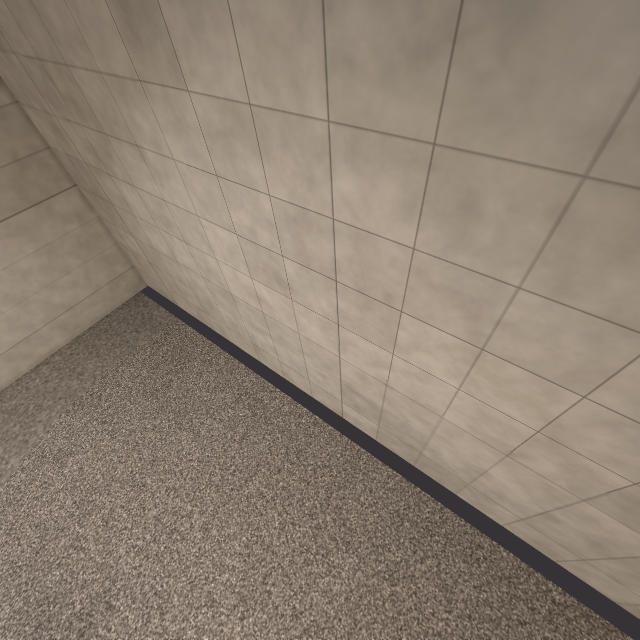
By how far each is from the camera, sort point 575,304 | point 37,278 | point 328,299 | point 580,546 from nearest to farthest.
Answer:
point 575,304 → point 328,299 → point 580,546 → point 37,278

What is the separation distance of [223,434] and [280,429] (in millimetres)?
417

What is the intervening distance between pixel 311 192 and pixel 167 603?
7.400ft

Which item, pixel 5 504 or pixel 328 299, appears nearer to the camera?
pixel 328 299

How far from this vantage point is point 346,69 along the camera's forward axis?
692 millimetres

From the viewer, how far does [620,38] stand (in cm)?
44.3

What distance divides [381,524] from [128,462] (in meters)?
1.762

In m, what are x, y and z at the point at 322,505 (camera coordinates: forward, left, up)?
(2.001, -0.016, -1.159)

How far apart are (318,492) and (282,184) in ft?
6.046

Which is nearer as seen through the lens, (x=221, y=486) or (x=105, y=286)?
(x=221, y=486)

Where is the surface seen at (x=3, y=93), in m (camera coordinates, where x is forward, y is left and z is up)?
(1.991, 1.968, 1.408)

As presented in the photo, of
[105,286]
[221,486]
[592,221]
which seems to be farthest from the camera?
[105,286]

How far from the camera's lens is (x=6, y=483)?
2.226 metres

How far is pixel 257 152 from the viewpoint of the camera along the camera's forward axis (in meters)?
1.031

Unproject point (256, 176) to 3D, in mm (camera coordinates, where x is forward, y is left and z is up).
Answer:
(1113, 221, 499)

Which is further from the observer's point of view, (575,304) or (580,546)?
(580,546)

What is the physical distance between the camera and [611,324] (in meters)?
0.711

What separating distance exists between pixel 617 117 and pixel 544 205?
165 mm

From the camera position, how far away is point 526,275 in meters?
0.755

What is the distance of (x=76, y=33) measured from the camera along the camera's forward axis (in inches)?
47.04

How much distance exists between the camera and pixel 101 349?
2893 mm

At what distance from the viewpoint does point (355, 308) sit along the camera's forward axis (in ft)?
4.219

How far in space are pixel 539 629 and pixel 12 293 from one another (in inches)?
156.65
